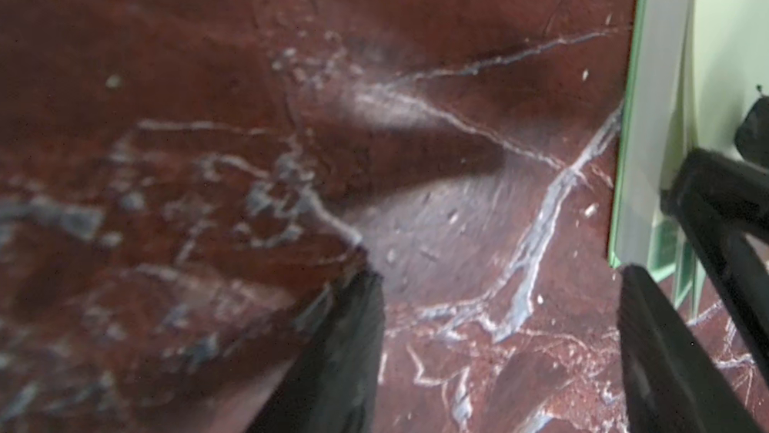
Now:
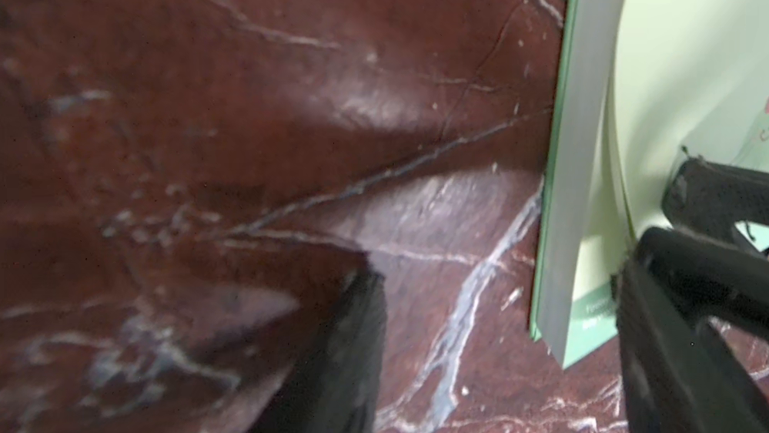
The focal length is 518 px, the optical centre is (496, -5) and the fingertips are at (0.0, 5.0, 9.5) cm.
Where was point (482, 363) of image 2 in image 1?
[557, 273]
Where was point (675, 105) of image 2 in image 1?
[748, 37]
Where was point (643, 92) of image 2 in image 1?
[720, 20]
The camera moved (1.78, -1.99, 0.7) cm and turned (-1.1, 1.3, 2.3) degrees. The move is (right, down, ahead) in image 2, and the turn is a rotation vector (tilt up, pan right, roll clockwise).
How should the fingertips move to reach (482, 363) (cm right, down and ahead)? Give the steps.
Same point in image 1: (557, 273)
Lens distortion: small
Corrected for the turn = (557, 273) rotated by (1.1, -1.3, -2.3) degrees = (555, 257)
Shift in y = 257 - 363 = -106 px
Pixels from centre = 257 - (-5) = 262 px
Depth = (focal length × move down - pixels from centre × move ahead) / shift = (518 × (-1.99) - 262 × 0.7) / (-106) = (-1030.82 - 183.4) / (-106) = -1214.22 / (-106) = 11.5 cm
Right of the camera ≈ -0.3 cm
Down from the camera ≈ 7.7 cm
From the fingertips = (right, down, depth) - fingertips = (-0.3, 7.7, 11.5) - (0.0, 5.0, 9.5) = (-0.3, 2.7, 2.0) cm
Between the fingers? no
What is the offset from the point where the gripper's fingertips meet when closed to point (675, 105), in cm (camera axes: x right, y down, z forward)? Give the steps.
Same point in image 1: (748, 37)
Lens distortion: small
Corrected for the turn = (748, 37) rotated by (1.1, -1.3, -2.3) degrees = (735, 17)
Shift in y = 17 - 105 = -88 px
Pixels from centre = 17 - (-5) = 22 px
Depth = (focal length × move down - pixels from centre × move ahead) / shift = (518 × (-1.99) - 22 × 0.7) / (-88) = (-1030.82 - 15.4) / (-88) = -1046.22 / (-88) = 11.9 cm
Right of the camera = (x - centre x) × depth / focal length = (675 - 496) × 11.9 / 518 = 4.1 cm
Down from the camera = (y - centre y) × depth / focal length = (105 - (-5)) × 11.9 / 518 = 2.5 cm
From the fingertips = (right, down, depth) - fingertips = (4.1, 2.5, 11.9) - (0.0, 5.0, 9.5) = (4.1, -2.5, 2.4) cm
Between the fingers? no
